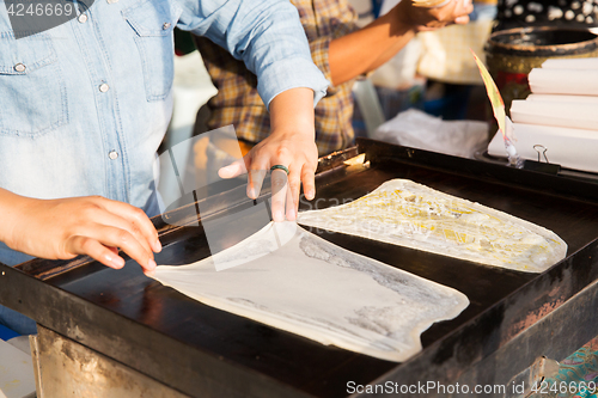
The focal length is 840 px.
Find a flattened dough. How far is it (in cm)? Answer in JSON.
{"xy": [319, 292], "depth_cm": 100.0}
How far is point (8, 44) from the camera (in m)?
1.159
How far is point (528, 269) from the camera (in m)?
1.039
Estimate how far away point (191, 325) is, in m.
0.934
